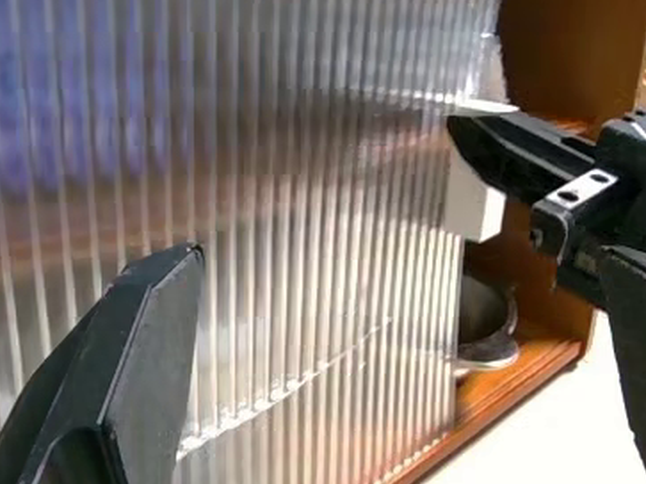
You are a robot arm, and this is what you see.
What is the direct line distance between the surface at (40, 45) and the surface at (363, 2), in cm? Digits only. 11.2
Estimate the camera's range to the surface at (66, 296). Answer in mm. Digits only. 193
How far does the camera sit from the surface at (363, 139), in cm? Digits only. 25.5
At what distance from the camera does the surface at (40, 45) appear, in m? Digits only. 0.170
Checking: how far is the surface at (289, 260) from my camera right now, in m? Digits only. 0.248
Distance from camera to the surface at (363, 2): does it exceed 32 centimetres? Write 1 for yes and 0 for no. 0
